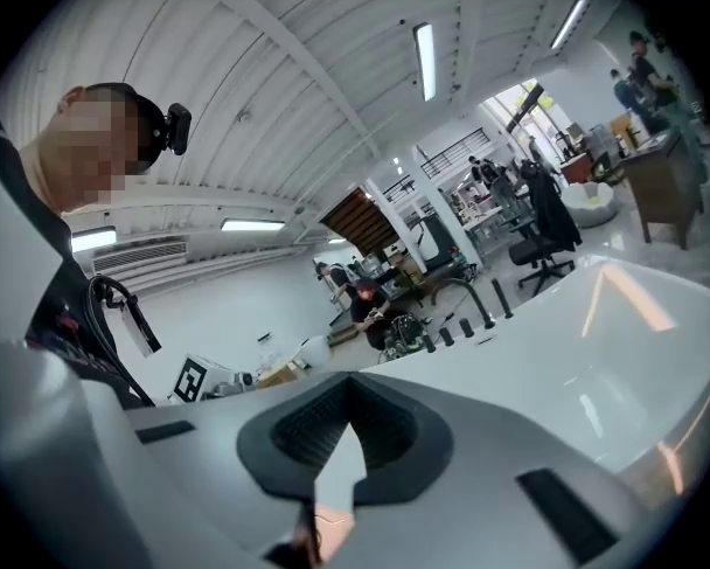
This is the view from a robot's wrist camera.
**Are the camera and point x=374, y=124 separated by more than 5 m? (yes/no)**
No.

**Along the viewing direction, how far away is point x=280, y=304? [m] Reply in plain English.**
As far as I can tell, point x=280, y=304 is 3.44 m from the camera.

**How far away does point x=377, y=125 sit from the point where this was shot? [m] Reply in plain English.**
Measured from the camera, point x=377, y=125 is 1.88 m away.

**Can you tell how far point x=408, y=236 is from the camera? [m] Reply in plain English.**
The distance from the camera to point x=408, y=236 comes out to 3.36 m.

